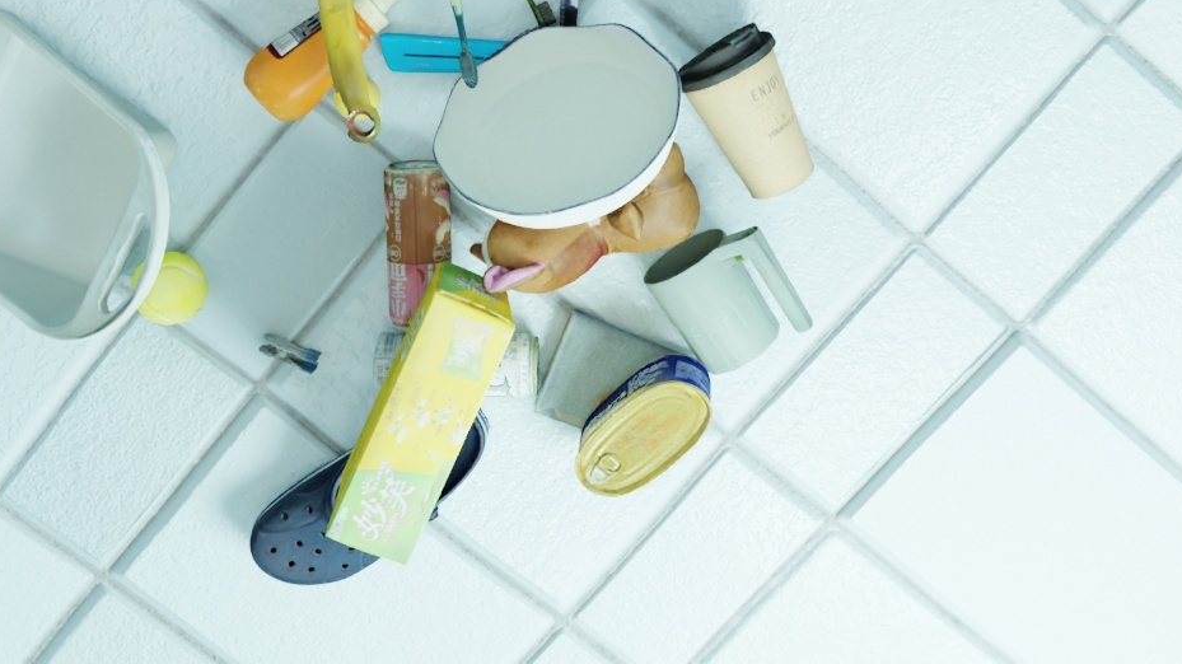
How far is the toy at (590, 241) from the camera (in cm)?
98.4
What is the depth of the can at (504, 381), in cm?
105.5
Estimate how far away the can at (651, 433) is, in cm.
102.8
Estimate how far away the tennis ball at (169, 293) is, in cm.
103.8
